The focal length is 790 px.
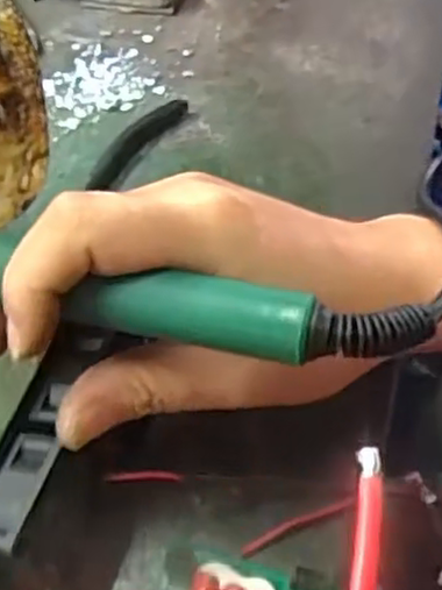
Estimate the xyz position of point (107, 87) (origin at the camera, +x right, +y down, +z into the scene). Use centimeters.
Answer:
(-6.8, -12.4, 45.8)

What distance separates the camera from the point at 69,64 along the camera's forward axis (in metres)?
0.477

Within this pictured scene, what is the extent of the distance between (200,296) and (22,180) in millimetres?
164

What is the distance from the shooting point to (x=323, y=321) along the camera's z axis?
22.7 cm

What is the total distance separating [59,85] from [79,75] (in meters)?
0.014

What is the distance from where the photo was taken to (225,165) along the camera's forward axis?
419 mm

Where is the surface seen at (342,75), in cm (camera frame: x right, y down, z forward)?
(7.4, -13.4, 47.6)

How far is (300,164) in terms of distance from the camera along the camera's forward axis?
41.8 centimetres

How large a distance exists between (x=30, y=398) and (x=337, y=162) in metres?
0.224

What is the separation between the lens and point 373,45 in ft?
1.615

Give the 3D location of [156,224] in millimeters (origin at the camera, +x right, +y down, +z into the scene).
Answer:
(-19, -21, 231)

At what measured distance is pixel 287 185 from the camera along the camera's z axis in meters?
0.409

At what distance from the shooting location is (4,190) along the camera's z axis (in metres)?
0.362

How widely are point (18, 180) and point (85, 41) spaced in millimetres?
171

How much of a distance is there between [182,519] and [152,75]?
27.6 centimetres

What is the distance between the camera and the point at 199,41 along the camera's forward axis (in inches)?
19.49

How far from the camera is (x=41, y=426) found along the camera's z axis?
26.6cm

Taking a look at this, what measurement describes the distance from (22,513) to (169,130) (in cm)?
24.9
